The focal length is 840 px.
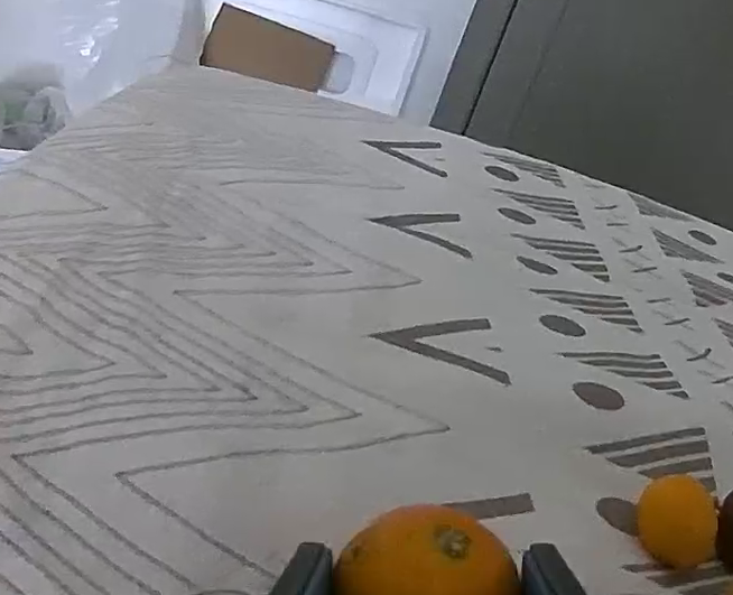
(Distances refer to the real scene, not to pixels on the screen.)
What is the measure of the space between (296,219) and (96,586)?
0.622 ft

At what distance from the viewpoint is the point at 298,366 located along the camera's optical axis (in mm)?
242

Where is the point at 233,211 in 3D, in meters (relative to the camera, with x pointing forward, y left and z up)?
(0.314, 0.051, 0.033)

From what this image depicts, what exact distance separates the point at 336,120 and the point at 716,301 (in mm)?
214

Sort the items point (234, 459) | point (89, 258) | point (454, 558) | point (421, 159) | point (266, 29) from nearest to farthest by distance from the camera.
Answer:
1. point (454, 558)
2. point (234, 459)
3. point (89, 258)
4. point (421, 159)
5. point (266, 29)

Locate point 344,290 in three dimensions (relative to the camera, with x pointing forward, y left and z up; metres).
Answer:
(0.286, 0.008, 0.002)

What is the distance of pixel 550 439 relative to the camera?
0.244m

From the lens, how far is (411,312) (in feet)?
0.939

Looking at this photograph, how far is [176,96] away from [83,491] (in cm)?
26.8

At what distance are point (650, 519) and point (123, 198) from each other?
21.2 cm

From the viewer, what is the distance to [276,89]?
452 millimetres

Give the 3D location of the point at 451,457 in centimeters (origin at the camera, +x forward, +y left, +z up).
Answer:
(22.4, -2.3, -4.4)

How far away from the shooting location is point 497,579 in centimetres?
13.2

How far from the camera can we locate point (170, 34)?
1.445 meters

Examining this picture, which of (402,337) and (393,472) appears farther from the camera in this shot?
(402,337)

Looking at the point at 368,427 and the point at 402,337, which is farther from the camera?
the point at 402,337

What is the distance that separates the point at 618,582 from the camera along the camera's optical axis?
20.2 centimetres

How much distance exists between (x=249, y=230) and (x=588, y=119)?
1481 mm

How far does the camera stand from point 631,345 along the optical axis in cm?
31.2

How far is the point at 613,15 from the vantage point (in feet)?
5.088

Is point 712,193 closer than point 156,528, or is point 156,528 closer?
point 156,528

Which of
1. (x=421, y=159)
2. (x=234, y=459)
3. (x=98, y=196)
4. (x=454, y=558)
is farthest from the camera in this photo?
(x=421, y=159)

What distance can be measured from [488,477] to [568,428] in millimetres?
42
